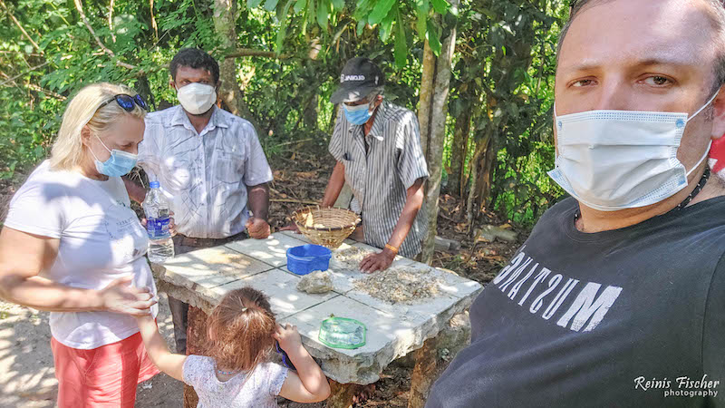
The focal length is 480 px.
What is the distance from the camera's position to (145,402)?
344 centimetres

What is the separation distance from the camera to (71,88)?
4.87m

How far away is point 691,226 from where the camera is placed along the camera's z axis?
0.83 m

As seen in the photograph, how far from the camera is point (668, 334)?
2.39 feet

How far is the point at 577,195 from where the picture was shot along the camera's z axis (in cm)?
107

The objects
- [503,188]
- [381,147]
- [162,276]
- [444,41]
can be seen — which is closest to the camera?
[162,276]

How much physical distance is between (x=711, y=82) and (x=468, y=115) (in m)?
5.31

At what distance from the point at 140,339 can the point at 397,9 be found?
2.00 m

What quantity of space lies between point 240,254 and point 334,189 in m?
0.94

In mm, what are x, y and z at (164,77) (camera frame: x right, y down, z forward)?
(-2087, -1332, 5055)

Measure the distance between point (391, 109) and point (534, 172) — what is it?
4032mm

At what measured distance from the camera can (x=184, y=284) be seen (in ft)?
8.38

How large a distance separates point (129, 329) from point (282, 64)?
5148 millimetres

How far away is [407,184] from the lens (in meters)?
3.07

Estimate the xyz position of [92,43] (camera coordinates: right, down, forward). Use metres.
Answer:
(-2.78, -1.66, 4.95)

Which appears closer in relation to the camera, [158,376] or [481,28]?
[158,376]

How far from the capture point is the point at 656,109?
0.91 m

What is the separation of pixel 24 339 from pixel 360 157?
3354mm

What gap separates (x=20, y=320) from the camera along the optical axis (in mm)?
4391

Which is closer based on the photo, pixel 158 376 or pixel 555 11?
pixel 158 376

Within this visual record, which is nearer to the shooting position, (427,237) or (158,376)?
(158,376)

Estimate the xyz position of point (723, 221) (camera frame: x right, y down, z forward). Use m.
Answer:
(0.61, 0.03, 0.80)

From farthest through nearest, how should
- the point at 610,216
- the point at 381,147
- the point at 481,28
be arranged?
1. the point at 481,28
2. the point at 381,147
3. the point at 610,216
